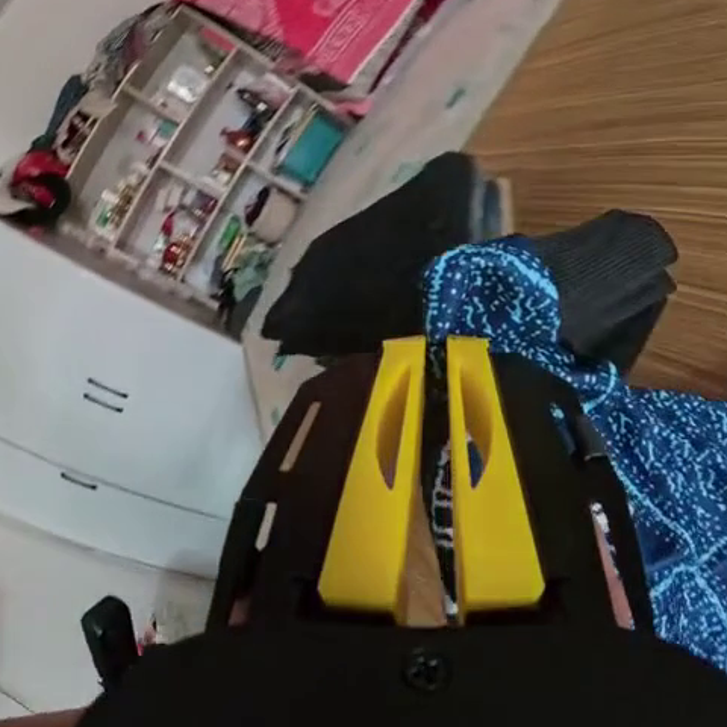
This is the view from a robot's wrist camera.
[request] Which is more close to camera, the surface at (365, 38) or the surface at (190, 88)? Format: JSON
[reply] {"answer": "surface at (365, 38)"}
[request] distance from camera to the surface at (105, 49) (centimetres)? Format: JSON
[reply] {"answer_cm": 152}
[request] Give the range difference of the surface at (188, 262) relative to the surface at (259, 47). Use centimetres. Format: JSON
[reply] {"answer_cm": 45}
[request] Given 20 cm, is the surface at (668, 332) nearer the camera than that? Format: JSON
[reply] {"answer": false}
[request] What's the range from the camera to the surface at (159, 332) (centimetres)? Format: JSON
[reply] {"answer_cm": 174}
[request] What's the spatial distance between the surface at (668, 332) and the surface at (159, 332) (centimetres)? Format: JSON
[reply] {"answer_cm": 182}
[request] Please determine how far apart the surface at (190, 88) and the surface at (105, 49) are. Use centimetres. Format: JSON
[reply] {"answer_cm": 49}
